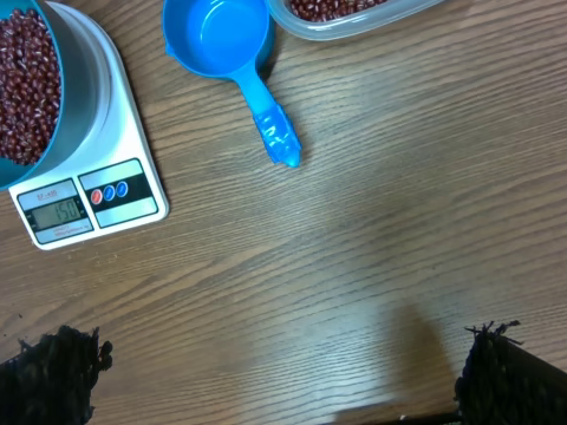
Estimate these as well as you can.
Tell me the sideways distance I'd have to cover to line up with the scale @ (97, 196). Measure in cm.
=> Close to 18.2 centimetres to the left.
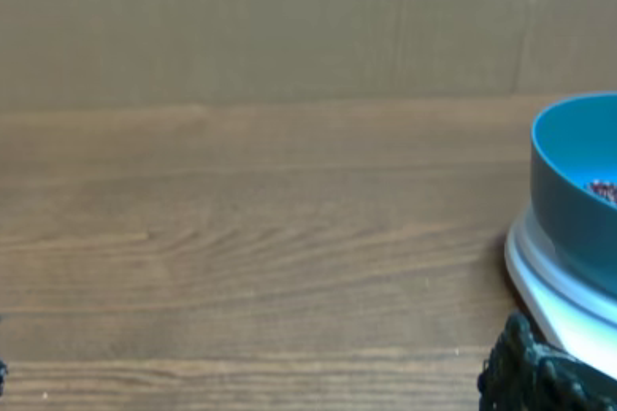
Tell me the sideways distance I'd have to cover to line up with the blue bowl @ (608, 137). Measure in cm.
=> Close to 24.3 centimetres to the right.
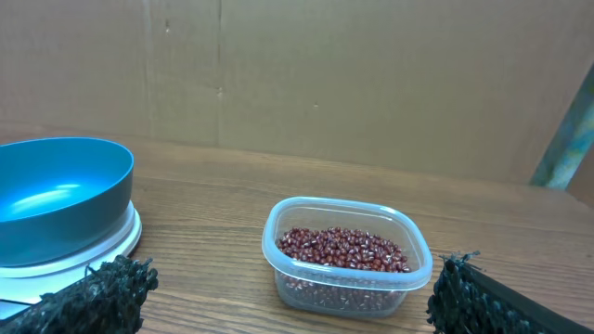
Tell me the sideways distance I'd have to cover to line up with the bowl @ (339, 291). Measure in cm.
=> Close to 3.8 centimetres to the right.
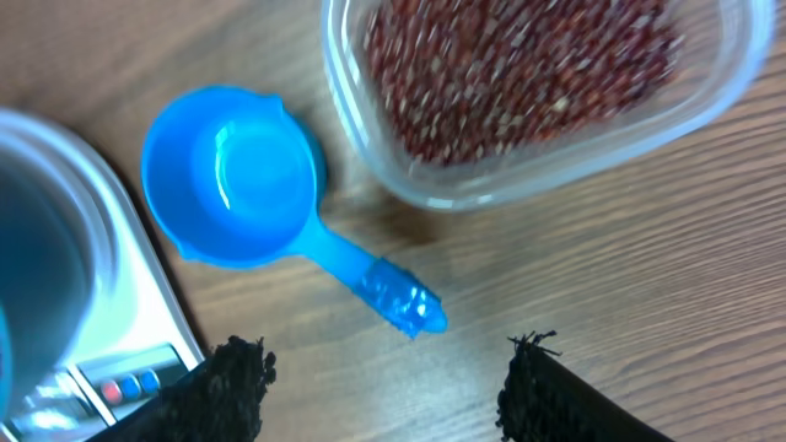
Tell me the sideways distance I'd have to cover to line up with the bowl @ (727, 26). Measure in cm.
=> Close to 12.8 centimetres to the right.
